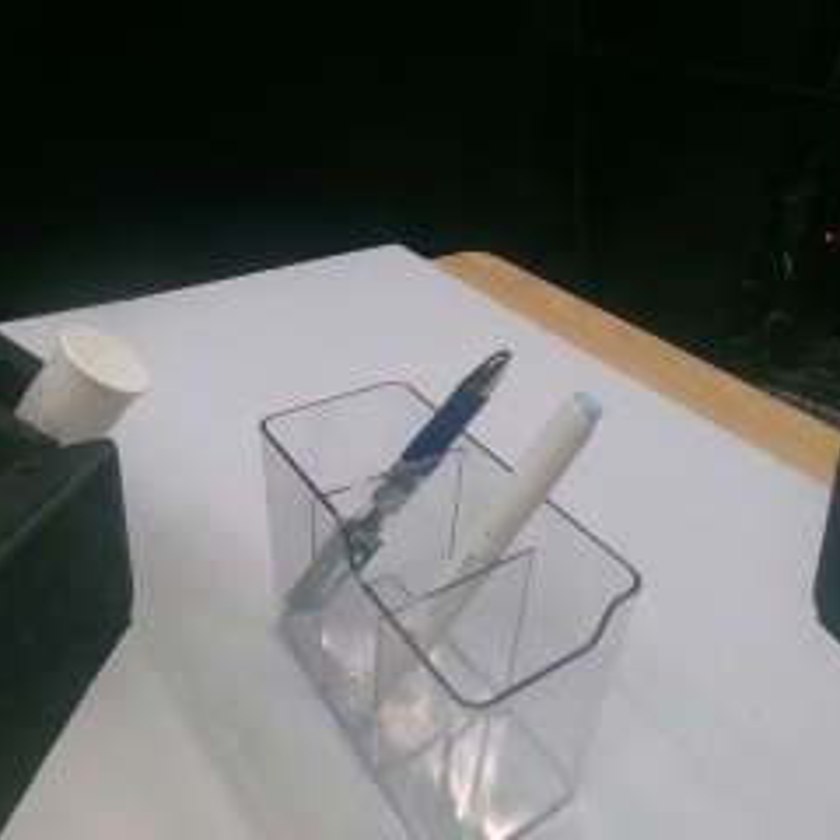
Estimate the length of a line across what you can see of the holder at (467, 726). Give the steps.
Physical span ≈ 15.7 cm
Opposite edges: (326, 401), (577, 789)
Span in the image = √((577 − 326)² + (789 − 401)²) = 462 px
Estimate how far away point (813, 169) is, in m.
1.877
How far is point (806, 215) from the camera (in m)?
1.867
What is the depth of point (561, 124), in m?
1.466
